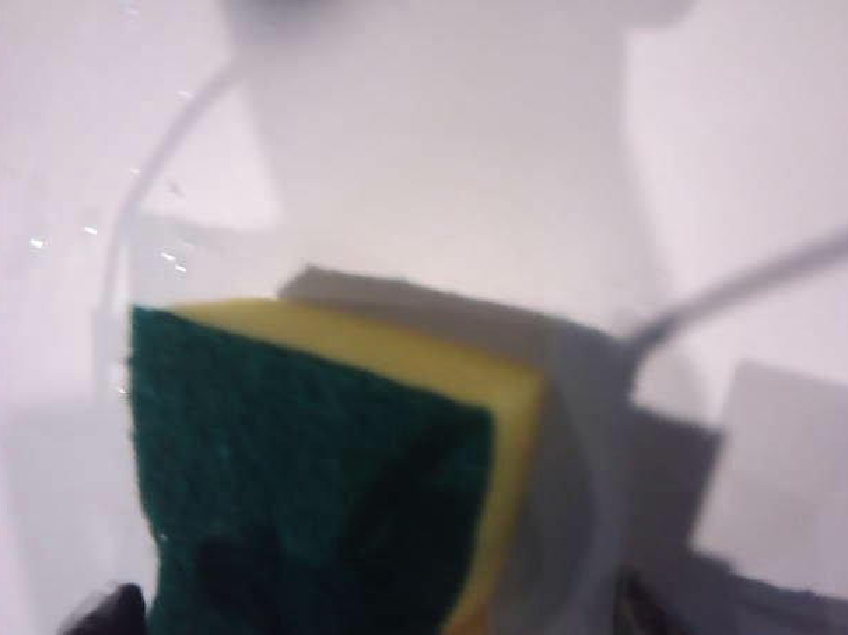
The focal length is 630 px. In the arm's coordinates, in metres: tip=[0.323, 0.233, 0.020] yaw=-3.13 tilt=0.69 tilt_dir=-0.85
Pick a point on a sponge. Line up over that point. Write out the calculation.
Sponge: at (322, 476)
Going straight down, the gripper lands at: (380, 581)
Error right in the image ≈ -0.003 m
Error up in the image ≈ 0.018 m
Image right, in the arm's axes = (cos(yaw), sin(yaw)) = (cos(-3.13), sin(-3.13)) = (-1.000, -0.012)
Image up, in the arm's axes = (-sin(yaw), cos(yaw)) = (0.012, -1.000)
Move = error right × image right + error up × image up = -0.003 × (-1.000, -0.012) + 0.018 × (0.012, -1.000) = (0.003, -0.018) m
Goal = tip + move = (0.323, 0.233) + (0.003, -0.018) = (0.326, 0.215) m
Distance to move = √(0.003² + (-0.018)²) = 0.018 m
Lined up already (within 0.02 m)? 0.018 < 0.02, so yes
